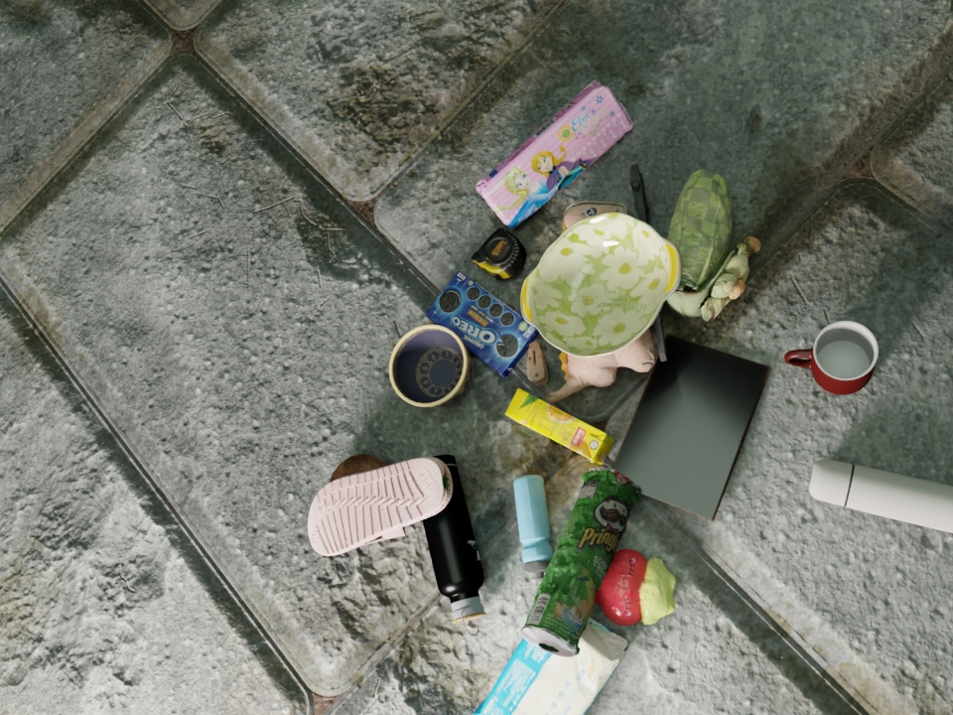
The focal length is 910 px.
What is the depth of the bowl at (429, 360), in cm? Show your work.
Edge pixels: (429, 324), (429, 408)
Physical size across the line of sight ≈ 11.5 cm
Size in pixels = 408 − 324 = 84 px
Distance = focal length × physical size / size in pixels = 910 × 11.5 / 84 = 124.6 cm
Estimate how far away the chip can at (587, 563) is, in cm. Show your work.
Edge pixels: (616, 472), (545, 649)
Physical size across the line of sight ≈ 22.8 cm
Size in pixels = √((616 − 545)² + (649 − 472)²) = 191 px
Distance = focal length × physical size / size in pixels = 910 × 22.8 / 191 = 108.6 cm
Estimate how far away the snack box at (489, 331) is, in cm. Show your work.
Edge pixels: (442, 290), (524, 356)
Physical size across the line of sight ≈ 14.5 cm
Size in pixels = √((524 − 442)² + (356 − 290)²) = 105 px
Distance = focal length × physical size / size in pixels = 910 × 14.5 / 105 = 125.7 cm
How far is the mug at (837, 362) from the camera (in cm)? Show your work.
Edge pixels: (792, 350), (853, 393)
Physical size across the line of sight ≈ 9.1 cm
Size in pixels = √((853 − 792)² + (393 − 350)²) = 75 px
Distance = focal length × physical size / size in pixels = 910 × 9.1 / 75 = 110.4 cm
